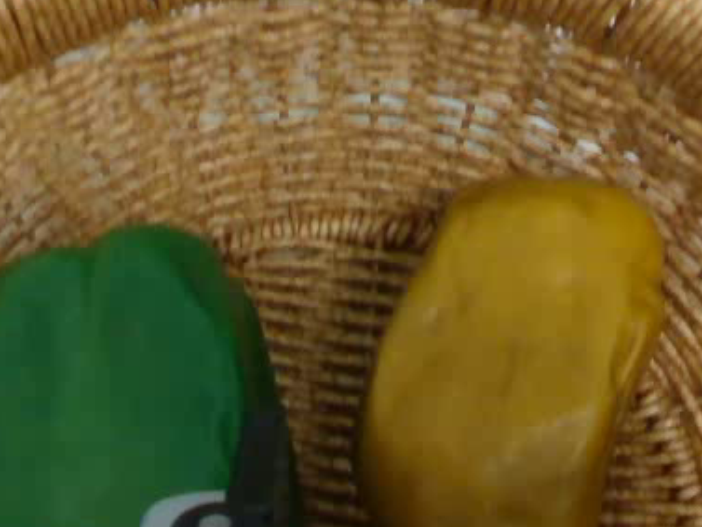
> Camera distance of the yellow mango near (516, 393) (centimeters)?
Looks like 21.6 cm.
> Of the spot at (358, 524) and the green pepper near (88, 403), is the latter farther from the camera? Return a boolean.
False
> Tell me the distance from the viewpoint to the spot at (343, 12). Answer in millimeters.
Roughly 249 mm from the viewpoint.
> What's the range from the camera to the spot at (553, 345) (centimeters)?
I'd say 21.8 cm.
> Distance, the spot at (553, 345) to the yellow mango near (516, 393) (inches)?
roughly 0.5 in
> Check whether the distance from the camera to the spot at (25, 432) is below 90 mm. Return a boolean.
False
